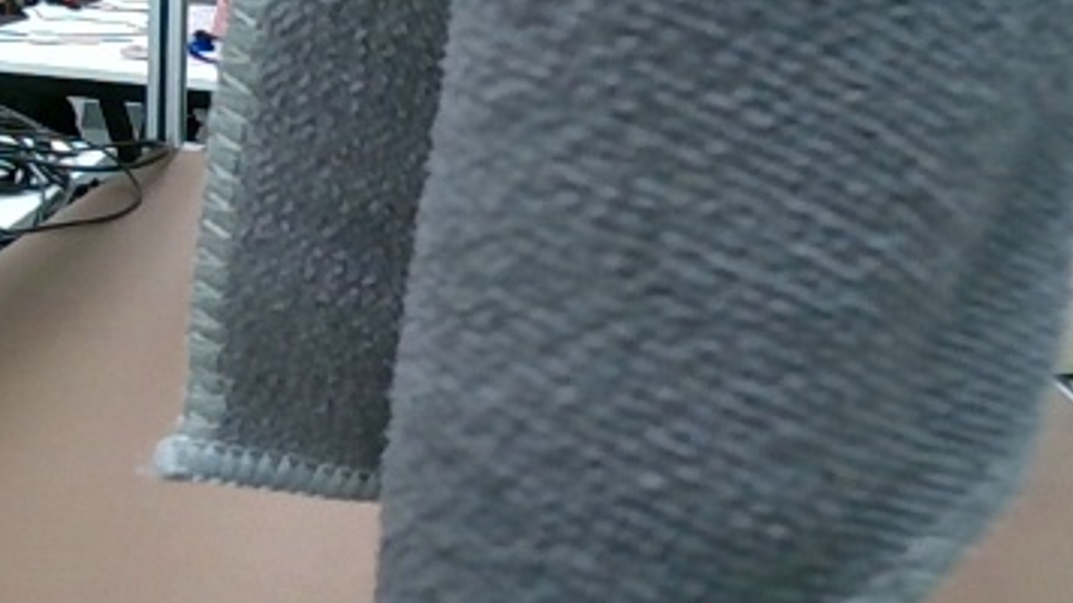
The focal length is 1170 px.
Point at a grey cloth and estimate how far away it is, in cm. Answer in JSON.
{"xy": [748, 104], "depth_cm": 10.3}
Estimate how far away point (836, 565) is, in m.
0.107
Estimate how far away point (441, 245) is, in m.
0.109
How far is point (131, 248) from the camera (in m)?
1.085
